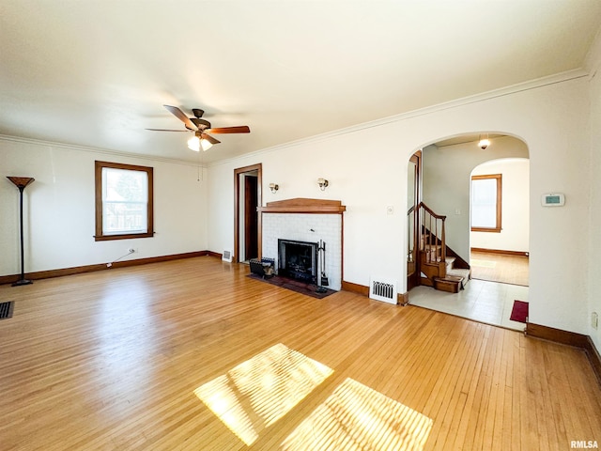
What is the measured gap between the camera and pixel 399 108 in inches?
135

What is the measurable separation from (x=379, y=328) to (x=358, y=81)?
9.23ft

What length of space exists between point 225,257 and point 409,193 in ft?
16.2

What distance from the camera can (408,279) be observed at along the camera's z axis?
14.2ft

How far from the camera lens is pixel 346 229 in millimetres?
4355

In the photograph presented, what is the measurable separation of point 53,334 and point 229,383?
2347 millimetres

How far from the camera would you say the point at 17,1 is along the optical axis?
1.69 metres

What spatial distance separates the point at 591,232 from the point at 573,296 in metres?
0.67

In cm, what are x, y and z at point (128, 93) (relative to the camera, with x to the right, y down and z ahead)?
(-202, -155, 296)

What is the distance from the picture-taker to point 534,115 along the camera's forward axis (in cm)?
273

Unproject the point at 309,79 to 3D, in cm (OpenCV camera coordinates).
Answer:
(10, -156, 269)

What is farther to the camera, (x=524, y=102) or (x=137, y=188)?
(x=137, y=188)

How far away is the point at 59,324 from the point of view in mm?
3068

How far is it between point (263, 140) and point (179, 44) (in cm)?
291

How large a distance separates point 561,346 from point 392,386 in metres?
2.02

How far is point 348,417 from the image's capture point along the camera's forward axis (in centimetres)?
169

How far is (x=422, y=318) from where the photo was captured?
3.27 meters

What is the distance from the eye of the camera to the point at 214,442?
1508mm

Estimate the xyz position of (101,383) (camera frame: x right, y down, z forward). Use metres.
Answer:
(-1.60, 1.28, 2.04)

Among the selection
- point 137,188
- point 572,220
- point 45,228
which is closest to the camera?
point 572,220

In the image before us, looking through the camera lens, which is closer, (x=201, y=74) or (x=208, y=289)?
(x=201, y=74)

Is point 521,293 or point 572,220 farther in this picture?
point 521,293

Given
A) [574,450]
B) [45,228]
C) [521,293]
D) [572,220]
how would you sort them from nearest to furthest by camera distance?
[574,450] → [572,220] → [521,293] → [45,228]
